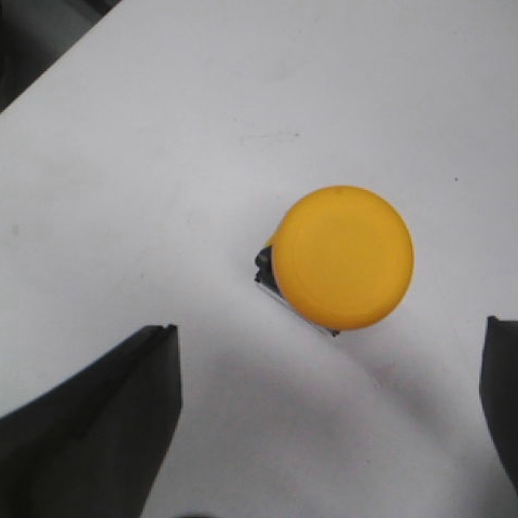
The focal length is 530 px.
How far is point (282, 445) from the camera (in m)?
0.20
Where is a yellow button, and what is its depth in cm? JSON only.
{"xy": [343, 253], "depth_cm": 14.0}
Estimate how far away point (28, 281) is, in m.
0.20
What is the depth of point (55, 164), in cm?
20.5
